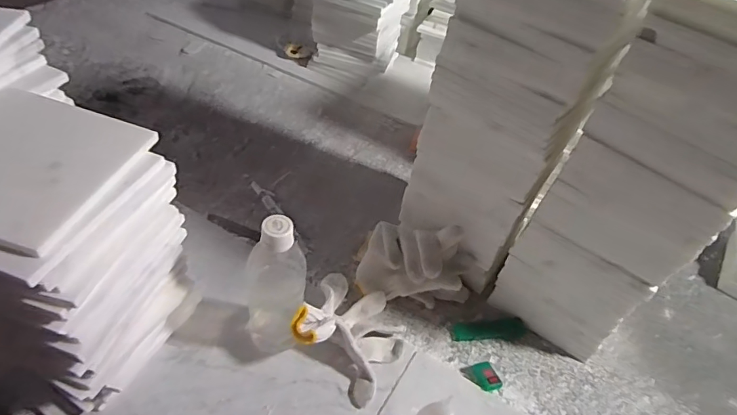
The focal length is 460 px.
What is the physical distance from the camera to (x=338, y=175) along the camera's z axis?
0.841 metres

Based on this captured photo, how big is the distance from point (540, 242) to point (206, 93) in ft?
2.469

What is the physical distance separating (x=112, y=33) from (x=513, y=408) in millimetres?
1155

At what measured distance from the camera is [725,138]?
393 millimetres

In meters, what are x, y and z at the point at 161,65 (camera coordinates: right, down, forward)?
(-0.465, -0.319, 1.036)

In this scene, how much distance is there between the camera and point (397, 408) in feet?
1.786

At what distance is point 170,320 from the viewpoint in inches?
21.34

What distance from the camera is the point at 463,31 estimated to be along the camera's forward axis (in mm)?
486

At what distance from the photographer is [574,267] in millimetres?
557

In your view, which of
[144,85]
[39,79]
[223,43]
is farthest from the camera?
[223,43]

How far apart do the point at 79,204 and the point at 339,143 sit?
577 mm

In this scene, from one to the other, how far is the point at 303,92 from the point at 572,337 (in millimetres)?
713

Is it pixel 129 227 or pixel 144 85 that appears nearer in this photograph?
pixel 129 227

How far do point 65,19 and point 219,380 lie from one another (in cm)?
103.1

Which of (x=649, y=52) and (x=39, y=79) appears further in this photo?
(x=39, y=79)

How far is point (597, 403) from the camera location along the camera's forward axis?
58.4cm

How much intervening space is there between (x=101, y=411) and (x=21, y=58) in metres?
0.378

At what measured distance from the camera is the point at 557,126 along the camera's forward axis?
0.477 metres

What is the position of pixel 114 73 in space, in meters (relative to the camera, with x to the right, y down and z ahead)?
(-0.541, -0.284, 0.982)

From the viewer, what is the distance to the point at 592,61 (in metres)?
0.432

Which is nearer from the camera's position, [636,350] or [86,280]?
[86,280]

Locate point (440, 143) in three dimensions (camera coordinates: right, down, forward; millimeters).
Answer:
(90, -79, 570)

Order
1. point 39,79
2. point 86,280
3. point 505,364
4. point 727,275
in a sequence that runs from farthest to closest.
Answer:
point 727,275 → point 505,364 → point 39,79 → point 86,280
